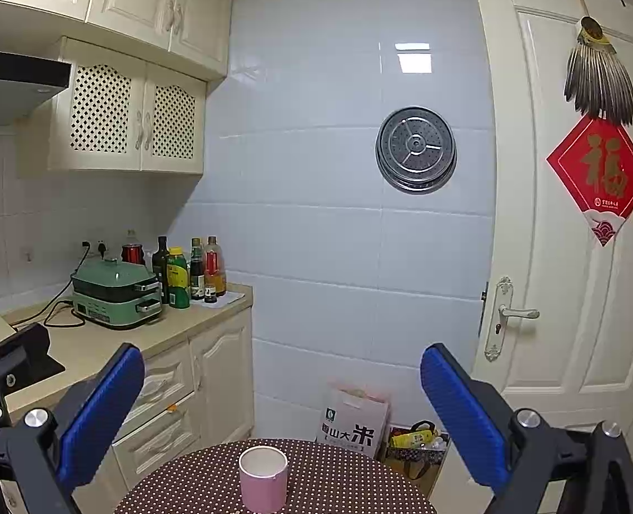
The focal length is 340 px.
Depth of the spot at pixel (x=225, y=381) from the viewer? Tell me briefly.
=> The camera is separated from the spot at pixel (x=225, y=381) by 128.5 cm.
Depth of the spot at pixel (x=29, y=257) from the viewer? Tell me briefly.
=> The camera is separated from the spot at pixel (x=29, y=257) by 92.9 cm.
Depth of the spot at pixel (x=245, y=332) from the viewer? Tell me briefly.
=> The camera is separated from the spot at pixel (x=245, y=332) by 140.4 cm.
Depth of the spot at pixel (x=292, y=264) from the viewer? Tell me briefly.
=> The camera is separated from the spot at pixel (x=292, y=264) by 133.9 cm.
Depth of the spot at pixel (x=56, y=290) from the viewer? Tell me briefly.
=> The camera is separated from the spot at pixel (x=56, y=290) by 105.5 cm.
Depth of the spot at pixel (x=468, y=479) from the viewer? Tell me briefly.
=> The camera is separated from the spot at pixel (x=468, y=479) by 97.1 cm.
